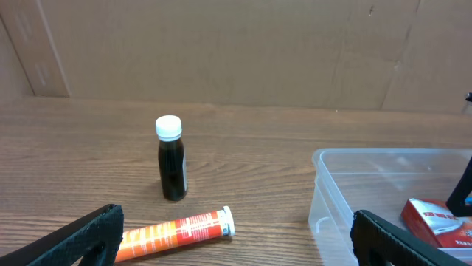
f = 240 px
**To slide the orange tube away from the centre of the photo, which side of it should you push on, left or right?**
right

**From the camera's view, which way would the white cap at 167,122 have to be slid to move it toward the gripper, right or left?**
right

